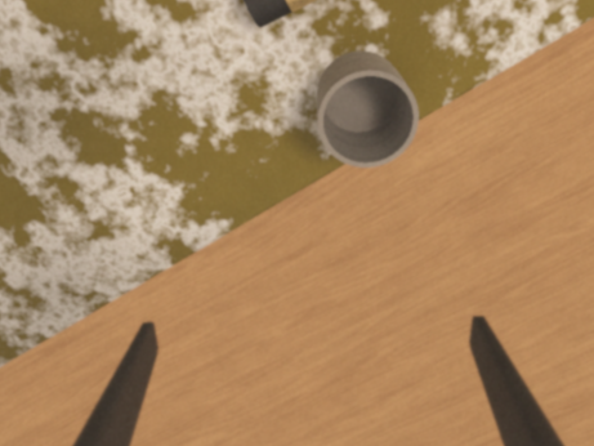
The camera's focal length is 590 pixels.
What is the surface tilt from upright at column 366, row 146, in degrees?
1
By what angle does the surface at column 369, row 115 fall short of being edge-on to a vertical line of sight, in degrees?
90
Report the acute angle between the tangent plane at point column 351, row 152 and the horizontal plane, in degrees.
89
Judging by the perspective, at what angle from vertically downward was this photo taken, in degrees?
29
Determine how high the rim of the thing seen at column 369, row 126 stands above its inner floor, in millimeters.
33
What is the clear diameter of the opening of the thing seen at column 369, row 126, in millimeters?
34
